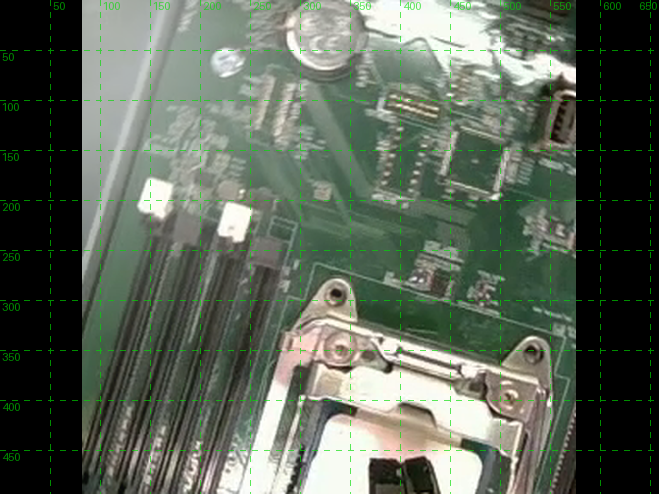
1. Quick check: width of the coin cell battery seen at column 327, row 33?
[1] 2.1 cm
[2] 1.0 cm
1
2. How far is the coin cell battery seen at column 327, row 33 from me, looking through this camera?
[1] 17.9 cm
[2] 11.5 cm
1
